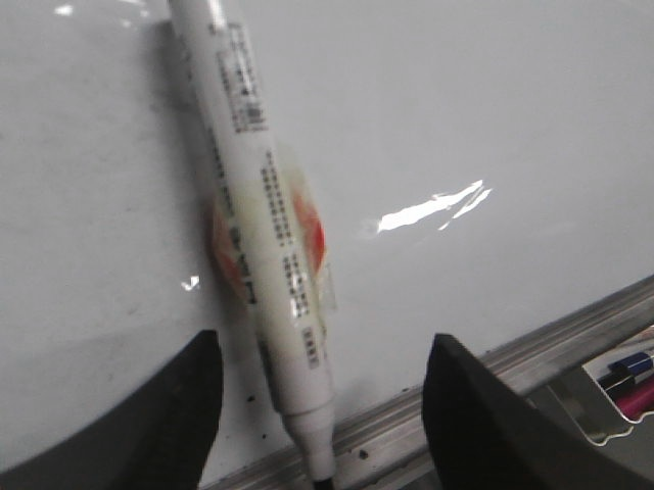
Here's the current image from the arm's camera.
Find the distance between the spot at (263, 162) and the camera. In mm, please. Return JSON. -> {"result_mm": 108}
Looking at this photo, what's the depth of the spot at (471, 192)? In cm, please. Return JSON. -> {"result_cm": 17.7}
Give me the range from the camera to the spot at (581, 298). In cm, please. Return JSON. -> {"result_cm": 20.5}
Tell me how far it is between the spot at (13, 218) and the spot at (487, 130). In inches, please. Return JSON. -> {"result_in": 5.8}
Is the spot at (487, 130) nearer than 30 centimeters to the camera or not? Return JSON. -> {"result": true}
